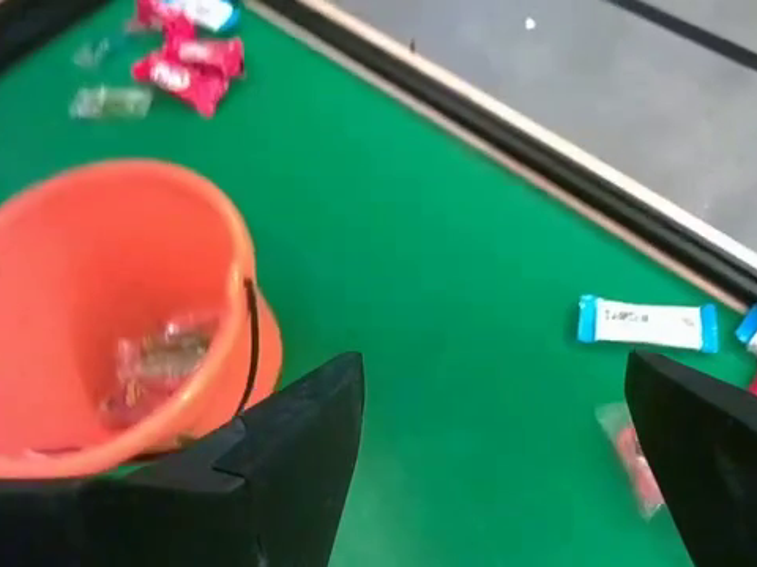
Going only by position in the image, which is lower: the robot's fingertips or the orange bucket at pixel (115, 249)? The robot's fingertips are lower in the image.
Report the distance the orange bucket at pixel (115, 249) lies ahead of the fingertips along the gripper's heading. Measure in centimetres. Still 20.9 cm.
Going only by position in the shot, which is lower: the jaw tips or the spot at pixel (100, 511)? In the shot, the spot at pixel (100, 511) appears lower than the jaw tips.
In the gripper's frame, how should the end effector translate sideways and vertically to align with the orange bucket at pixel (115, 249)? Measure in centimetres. Move the gripper 22.3 cm to the left and 3.4 cm down.
